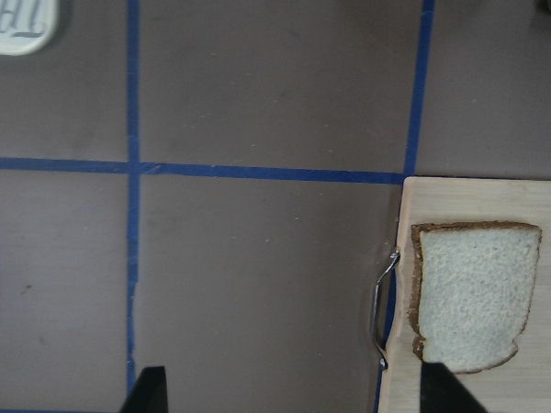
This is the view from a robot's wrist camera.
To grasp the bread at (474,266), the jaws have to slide right.
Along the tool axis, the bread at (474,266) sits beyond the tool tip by 20 cm.
